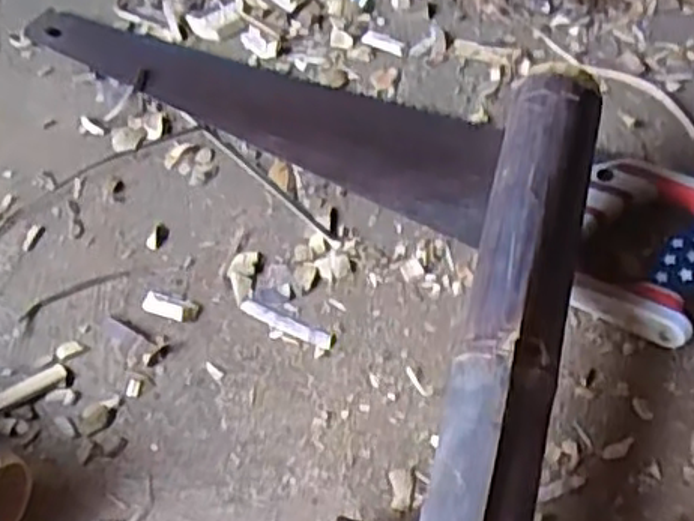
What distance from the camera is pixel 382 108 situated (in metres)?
0.615

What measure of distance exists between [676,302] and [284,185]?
0.835ft

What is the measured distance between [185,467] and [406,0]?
14.80 inches

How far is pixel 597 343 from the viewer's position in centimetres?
52.5

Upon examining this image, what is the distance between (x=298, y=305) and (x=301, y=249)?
3.7cm

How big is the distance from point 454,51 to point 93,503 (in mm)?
383

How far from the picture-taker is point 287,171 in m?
0.585

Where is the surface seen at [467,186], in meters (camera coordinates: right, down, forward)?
(0.078, -0.047, 0.571)

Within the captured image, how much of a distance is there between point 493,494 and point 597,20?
39.1 centimetres

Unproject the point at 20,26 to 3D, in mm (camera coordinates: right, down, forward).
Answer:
(-243, -175, 675)

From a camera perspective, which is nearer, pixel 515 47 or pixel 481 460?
pixel 481 460

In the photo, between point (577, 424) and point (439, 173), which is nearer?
point (577, 424)

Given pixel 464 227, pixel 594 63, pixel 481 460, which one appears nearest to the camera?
pixel 481 460

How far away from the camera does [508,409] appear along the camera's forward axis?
16.31 inches

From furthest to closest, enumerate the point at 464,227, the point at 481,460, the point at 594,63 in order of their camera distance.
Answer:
the point at 594,63 > the point at 464,227 > the point at 481,460

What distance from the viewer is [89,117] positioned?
0.618 m

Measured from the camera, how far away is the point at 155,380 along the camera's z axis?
525 millimetres

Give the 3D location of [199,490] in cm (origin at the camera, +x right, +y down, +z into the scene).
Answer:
(-8.0, 12.4, 49.4)

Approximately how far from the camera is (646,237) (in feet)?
1.786

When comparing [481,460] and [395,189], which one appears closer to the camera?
[481,460]

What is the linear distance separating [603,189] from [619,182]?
14 mm

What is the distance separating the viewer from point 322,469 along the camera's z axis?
49.5cm

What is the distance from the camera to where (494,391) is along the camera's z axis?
0.414m
